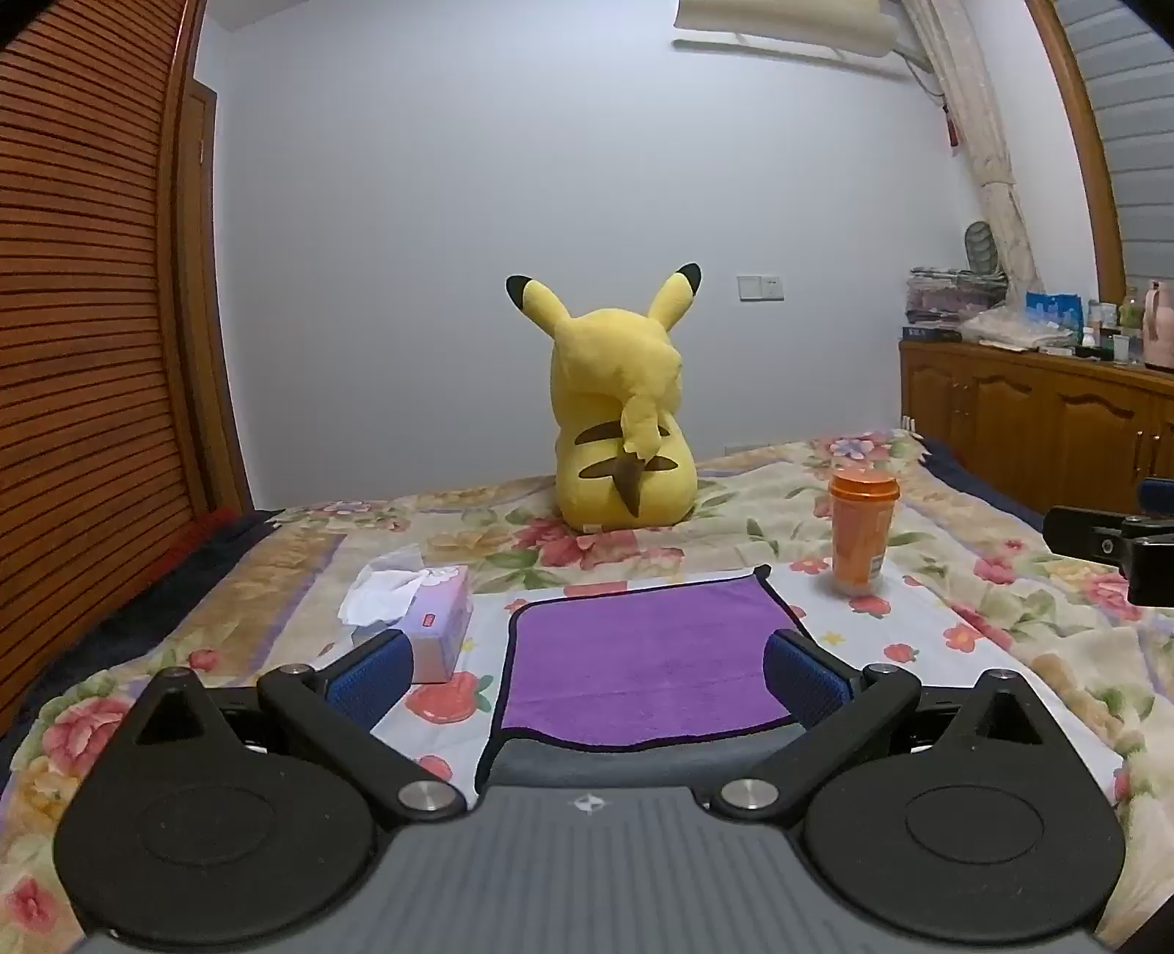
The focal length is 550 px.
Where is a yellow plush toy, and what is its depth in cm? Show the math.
Pixel: (621, 452)
Edges: (605, 309), (620, 528)
Apparent size = √((620 − 605)² + (528 − 309)²) = 220 px
Physical size ≈ 35.5 cm
Depth = focal length × physical size / apparent size = 550 × 35.5 / 220 = 88.8 cm
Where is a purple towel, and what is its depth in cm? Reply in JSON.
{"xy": [666, 664], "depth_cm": 48.5}
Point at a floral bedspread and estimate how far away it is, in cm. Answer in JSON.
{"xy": [996, 594], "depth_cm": 53.0}
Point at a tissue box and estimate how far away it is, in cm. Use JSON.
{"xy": [438, 614], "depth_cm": 50.1}
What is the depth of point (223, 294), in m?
1.606
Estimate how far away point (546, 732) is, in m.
0.405
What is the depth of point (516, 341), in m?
1.779
